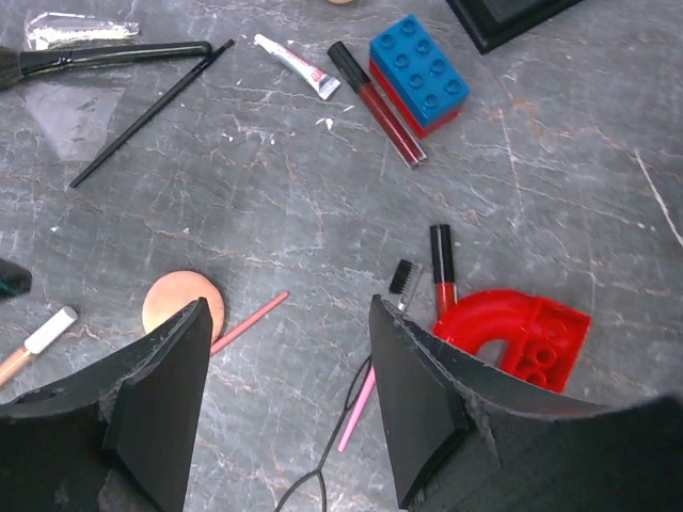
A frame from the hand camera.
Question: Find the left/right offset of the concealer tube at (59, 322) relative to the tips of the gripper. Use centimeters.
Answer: Just about 17.0 cm left.

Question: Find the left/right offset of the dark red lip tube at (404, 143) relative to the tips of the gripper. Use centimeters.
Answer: Just about 7.5 cm right.

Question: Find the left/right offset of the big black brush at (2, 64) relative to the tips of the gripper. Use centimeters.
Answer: Just about 22.4 cm left.

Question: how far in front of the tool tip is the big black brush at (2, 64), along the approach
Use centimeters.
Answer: That'd be 25.8 cm.

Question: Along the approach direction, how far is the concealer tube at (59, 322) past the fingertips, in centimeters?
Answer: About 9.4 cm, forward only.

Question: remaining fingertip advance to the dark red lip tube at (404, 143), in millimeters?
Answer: Something like 173 mm.

